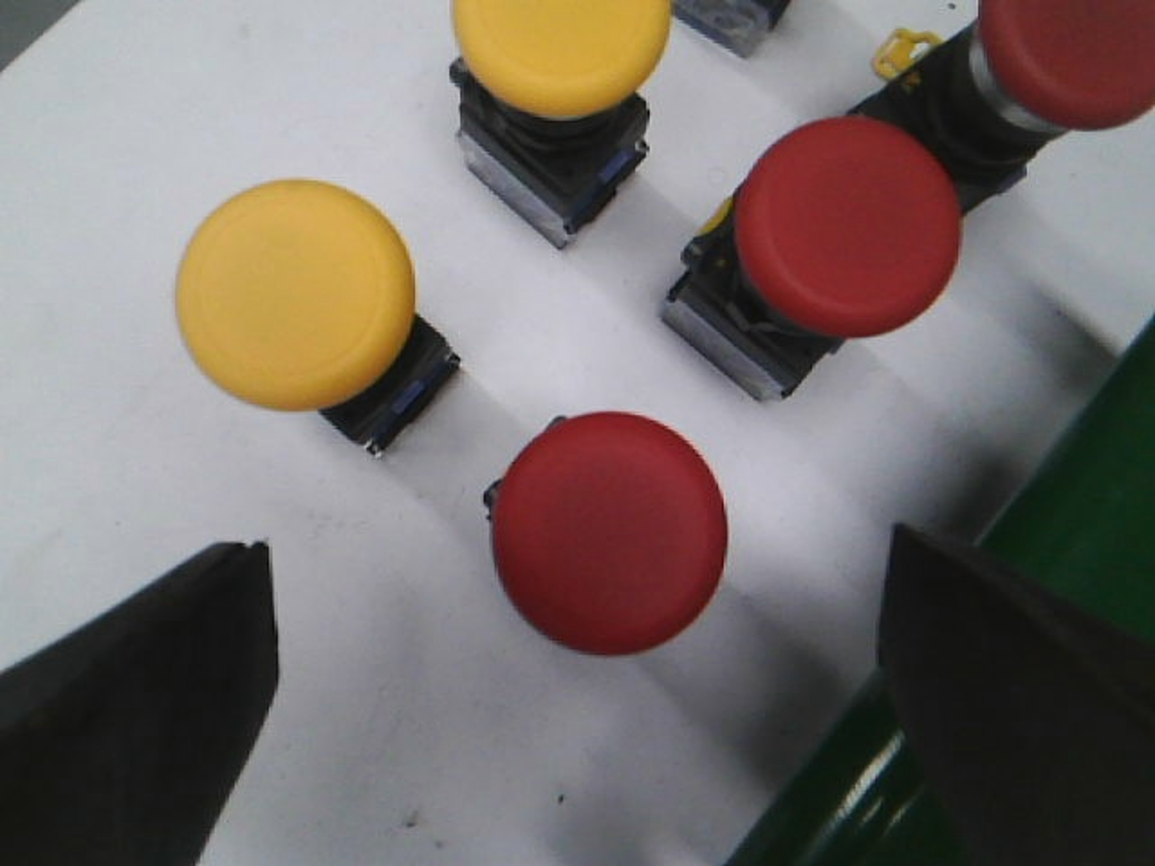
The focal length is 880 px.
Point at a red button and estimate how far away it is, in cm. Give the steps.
Pixel: (612, 531)
Endpoints: (589, 413), (629, 653)
Size in pixels = sqrt((629 - 589)**2 + (653 - 413)**2) = 243 px
True size ~ 3.8 cm
Distance = focal length * true size / size in pixels = 880 * 3.8 / 243 = 13.8 cm
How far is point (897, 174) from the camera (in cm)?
15.1
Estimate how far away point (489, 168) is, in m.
0.210
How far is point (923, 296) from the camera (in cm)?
15.0
